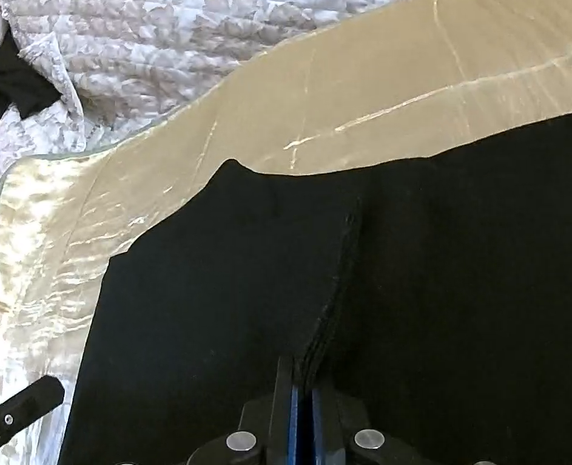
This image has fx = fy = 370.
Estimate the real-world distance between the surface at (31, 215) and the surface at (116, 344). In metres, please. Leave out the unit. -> 0.375
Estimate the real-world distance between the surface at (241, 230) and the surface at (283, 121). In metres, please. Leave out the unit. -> 0.109
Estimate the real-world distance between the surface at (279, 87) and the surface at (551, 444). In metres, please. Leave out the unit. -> 0.297
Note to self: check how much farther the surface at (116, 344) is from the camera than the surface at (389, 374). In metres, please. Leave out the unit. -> 0.092
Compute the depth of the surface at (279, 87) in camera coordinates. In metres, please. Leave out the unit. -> 0.295
